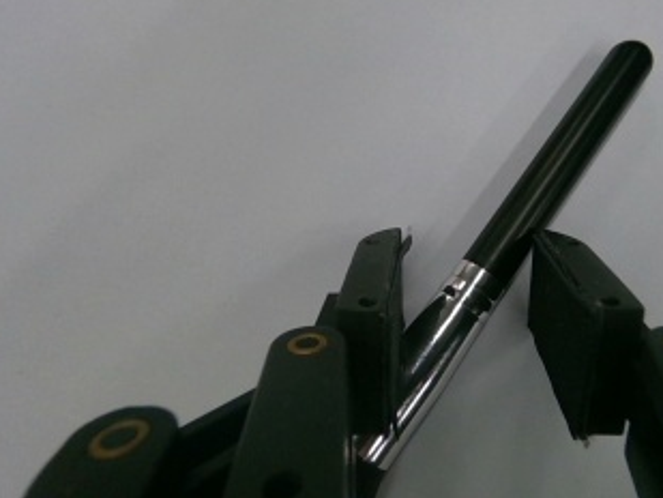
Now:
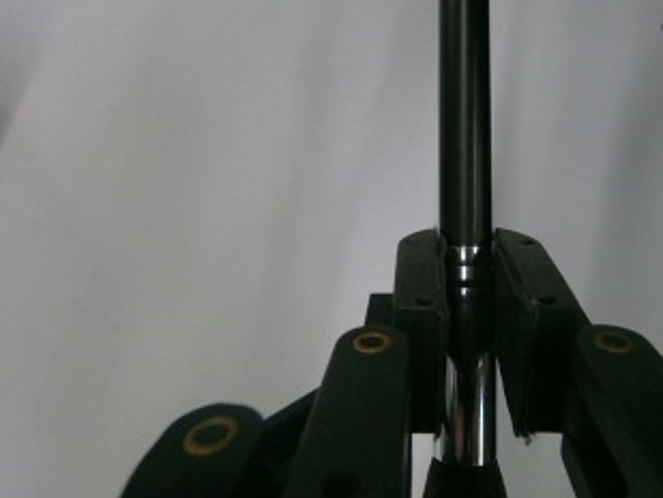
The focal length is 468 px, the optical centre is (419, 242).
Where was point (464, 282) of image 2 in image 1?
moved
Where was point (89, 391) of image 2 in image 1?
[392, 81]
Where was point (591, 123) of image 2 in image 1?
out of view
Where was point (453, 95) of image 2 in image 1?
moved
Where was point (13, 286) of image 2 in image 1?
out of view
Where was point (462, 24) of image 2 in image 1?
moved
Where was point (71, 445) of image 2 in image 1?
[345, 139]
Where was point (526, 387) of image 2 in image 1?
on the gripper
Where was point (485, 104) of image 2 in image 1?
moved
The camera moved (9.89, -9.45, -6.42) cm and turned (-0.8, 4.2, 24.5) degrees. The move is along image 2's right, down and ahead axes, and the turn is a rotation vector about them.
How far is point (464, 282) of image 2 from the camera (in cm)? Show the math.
Same point in image 1: it moved, so can't triangulate
Depth ≈ 8.8 cm
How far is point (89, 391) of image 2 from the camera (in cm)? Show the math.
Same point in image 1: (392, 81)
Lens distortion: small
Corrected for the turn = (392, 81) rotated by (0.8, -4.2, -24.5) degrees = (291, 105)
Disparity in y = 105 - 391 = -286 px
Pixels from centre = 105 - 242 = -137 px
Depth = (focal length · move down - pixels from centre · move ahead) / disparity = (468 · (-9.45) - (-137) · (-6.42)) / (-286) = (-4422.6 - 879.54) / (-286) = -5302.14 / (-286) = 18.5 cm
